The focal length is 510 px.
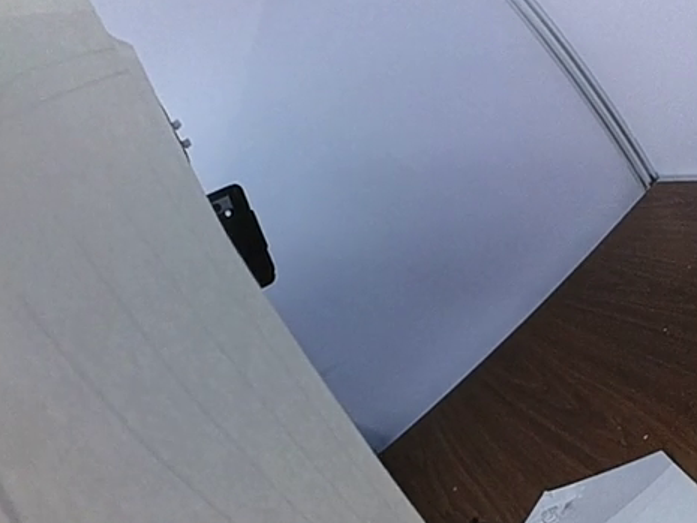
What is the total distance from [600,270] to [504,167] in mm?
231

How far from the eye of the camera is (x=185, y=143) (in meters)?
0.724

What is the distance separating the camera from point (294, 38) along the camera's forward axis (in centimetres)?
74.4

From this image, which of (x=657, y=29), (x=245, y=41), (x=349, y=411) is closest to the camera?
(x=657, y=29)

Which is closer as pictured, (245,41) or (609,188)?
(245,41)

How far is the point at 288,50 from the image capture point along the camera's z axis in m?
0.744

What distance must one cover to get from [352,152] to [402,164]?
0.262 feet

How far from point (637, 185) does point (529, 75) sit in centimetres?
29.6

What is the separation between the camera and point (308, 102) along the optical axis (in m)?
0.755

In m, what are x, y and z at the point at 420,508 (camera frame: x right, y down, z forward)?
(0.089, 0.311, 0.584)

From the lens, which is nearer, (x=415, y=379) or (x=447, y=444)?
(x=447, y=444)

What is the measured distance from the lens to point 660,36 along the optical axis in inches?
23.19

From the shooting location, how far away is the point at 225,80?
2.410 ft

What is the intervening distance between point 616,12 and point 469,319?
1.800 ft

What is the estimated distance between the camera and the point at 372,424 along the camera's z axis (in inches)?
31.69

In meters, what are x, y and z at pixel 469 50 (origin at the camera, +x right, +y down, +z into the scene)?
(0.200, -0.355, 0.786)

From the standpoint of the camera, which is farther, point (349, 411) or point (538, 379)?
point (349, 411)

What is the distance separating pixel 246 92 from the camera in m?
0.741

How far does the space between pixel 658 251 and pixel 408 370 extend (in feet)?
1.421

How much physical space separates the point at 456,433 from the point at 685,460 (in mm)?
351

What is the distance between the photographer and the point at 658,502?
34.3 cm

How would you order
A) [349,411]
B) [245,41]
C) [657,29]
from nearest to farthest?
[657,29]
[245,41]
[349,411]

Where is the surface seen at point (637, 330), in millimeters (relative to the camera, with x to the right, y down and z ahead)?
(353, 82, 549)
